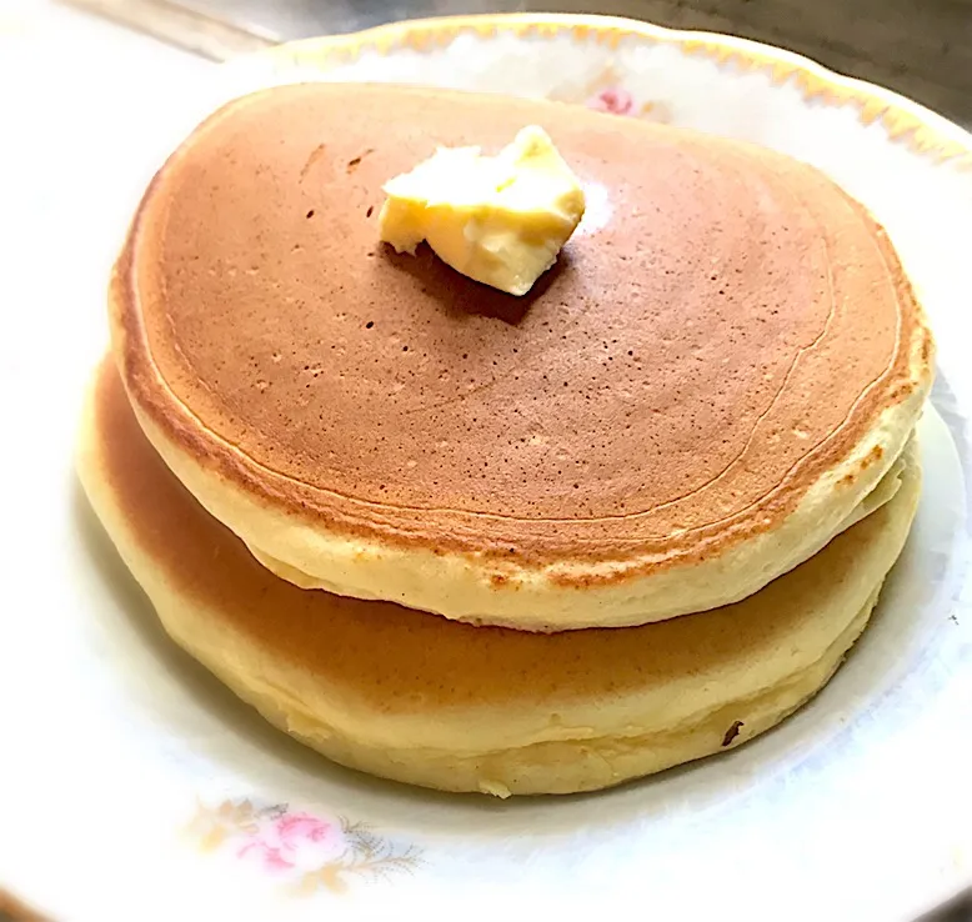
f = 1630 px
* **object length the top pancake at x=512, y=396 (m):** 0.14
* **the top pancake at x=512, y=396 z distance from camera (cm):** 27
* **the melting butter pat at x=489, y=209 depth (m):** 0.27
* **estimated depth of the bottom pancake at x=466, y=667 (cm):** 27
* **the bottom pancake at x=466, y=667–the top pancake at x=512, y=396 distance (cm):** 4
